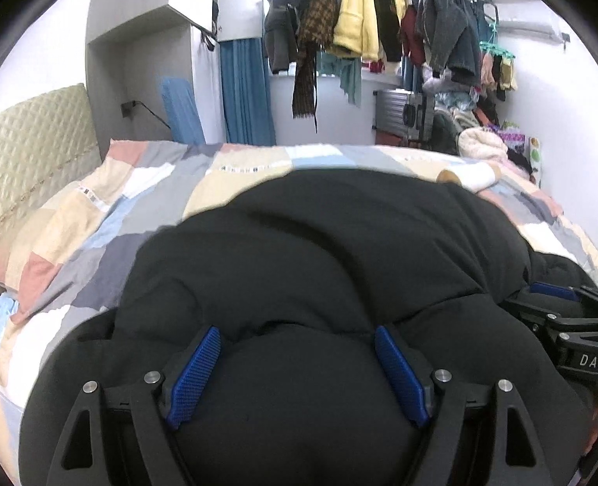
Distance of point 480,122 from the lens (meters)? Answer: Maybe 1.385 meters.
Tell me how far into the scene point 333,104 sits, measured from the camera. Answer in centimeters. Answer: It's 195.8 centimeters away.
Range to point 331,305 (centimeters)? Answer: 12.9 centimeters.
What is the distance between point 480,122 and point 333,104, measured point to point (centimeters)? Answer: About 134.3 centimeters apart.
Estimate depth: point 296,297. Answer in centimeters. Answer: It's roughly 12.9 centimeters from the lens.
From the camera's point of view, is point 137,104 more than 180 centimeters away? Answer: No.
